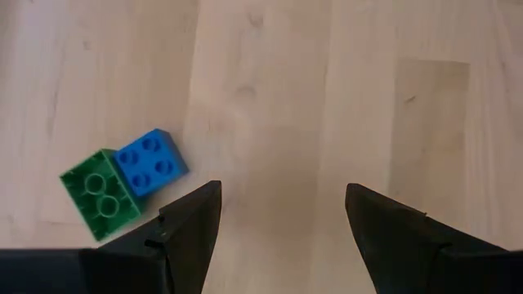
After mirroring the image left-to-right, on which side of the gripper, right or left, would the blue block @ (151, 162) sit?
right

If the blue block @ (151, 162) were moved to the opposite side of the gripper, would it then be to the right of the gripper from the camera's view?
yes

